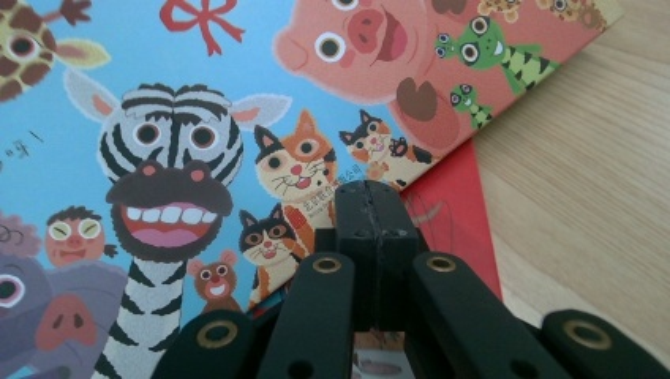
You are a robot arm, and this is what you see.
range to the red strip at column 459, row 206 ... 11.7 cm
distance from the cover at column 196, row 119 to the red strip at column 459, row 206 ... 9.2 cm
the cover at column 196, row 119 observed depth ... 11.0 cm
the surface at column 542, row 215 distance to camera ... 11.9 cm
depth of the surface at column 552, row 147 ... 13.0 cm
